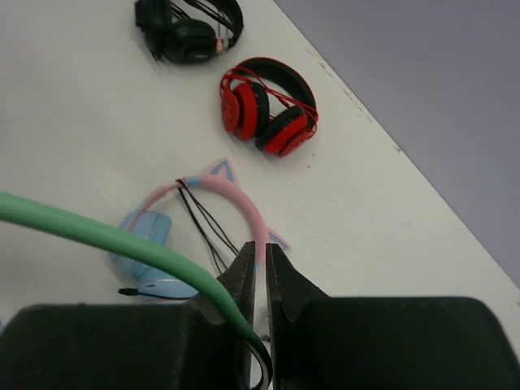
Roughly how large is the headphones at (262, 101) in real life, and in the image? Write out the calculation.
Actual size ≈ 17.5 cm
Edges: (221, 78), (315, 131)
Size in pixels = √((315 - 221)² + (131 - 78)²) = 108 px
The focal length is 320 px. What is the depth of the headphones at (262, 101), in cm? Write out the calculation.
Depth = focal length × actual size / size in pixels = 320 × 17.5 / 108 = 51.9 cm
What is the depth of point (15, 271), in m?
0.375
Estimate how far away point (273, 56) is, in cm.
61.6
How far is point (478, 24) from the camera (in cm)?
45.1
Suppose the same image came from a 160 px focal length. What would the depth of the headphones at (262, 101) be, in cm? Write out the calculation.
Depth = focal length × actual size / size in pixels = 160 × 17.5 / 108 = 25.9 cm
